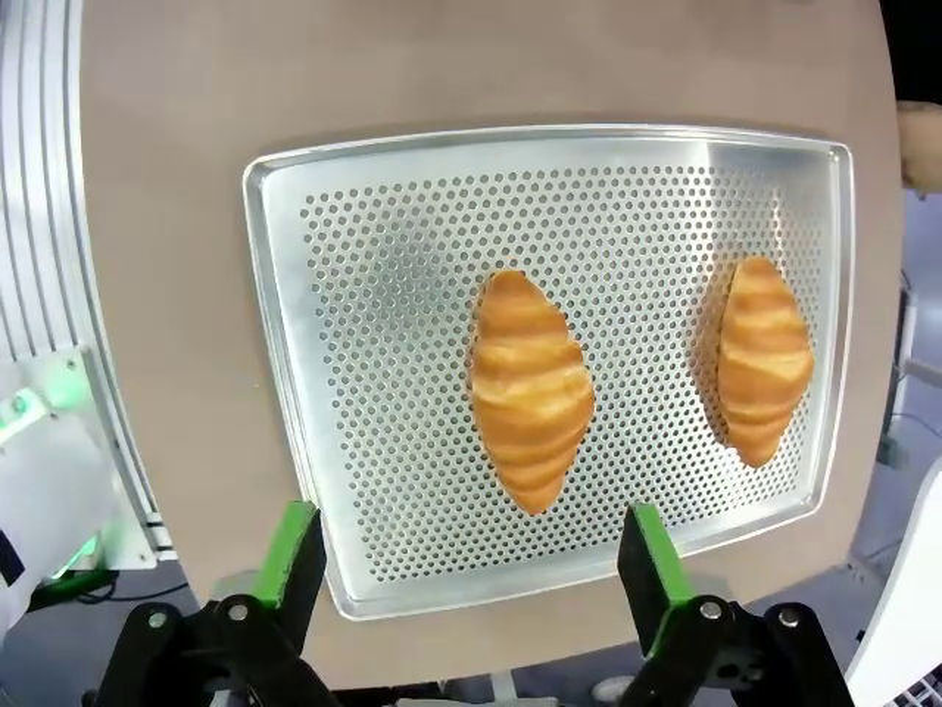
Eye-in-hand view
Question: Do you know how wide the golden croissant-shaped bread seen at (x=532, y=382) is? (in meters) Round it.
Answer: The width across the golden croissant-shaped bread seen at (x=532, y=382) works out to 0.06 meters.

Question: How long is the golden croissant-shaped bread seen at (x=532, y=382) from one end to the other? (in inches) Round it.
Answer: The longest side of the golden croissant-shaped bread seen at (x=532, y=382) is approximately 5 inches.

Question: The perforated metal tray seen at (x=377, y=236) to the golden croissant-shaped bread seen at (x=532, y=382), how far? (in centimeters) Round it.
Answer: Going straight from the perforated metal tray seen at (x=377, y=236) to the golden croissant-shaped bread seen at (x=532, y=382) covers 12 centimeters.

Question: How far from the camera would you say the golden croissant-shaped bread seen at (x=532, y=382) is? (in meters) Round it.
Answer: Looking through the camera, the golden croissant-shaped bread seen at (x=532, y=382) is about 0.28 meters away.

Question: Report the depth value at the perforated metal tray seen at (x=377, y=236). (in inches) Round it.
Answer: From the viewpoint of this photo, the perforated metal tray seen at (x=377, y=236) is 11 inches away.

